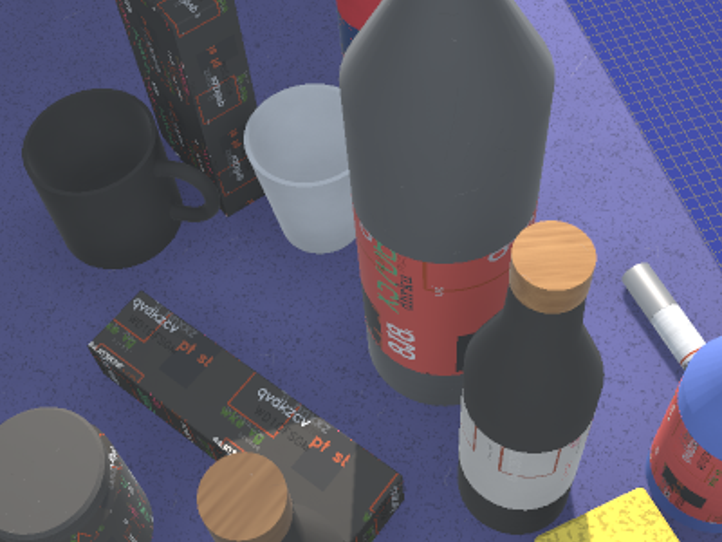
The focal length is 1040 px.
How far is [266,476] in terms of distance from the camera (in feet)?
1.133

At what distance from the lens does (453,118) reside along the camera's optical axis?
1.308ft

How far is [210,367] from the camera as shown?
583 mm

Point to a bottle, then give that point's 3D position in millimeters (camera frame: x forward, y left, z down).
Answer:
(441, 147), at (405, -31, -48)

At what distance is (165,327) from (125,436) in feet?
0.227

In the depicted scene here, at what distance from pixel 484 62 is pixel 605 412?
0.276 meters

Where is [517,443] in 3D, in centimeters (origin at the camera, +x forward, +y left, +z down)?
(46.1, -6.7, 7.5)

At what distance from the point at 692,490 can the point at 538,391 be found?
14.3 cm

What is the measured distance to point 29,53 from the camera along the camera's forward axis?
0.774m

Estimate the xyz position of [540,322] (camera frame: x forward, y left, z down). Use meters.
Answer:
(0.398, -0.067, 0.019)

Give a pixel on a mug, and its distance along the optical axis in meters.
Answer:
[100,156], 0.690 meters

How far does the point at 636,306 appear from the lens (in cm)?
63.2

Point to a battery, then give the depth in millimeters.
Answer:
(663,313), 609 millimeters

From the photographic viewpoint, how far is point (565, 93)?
72.1 cm

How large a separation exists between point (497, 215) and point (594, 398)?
87 mm

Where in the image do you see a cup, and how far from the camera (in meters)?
(304, 152), 0.662 meters

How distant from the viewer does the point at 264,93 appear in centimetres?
73.8

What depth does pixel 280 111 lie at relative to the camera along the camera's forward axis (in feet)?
2.061
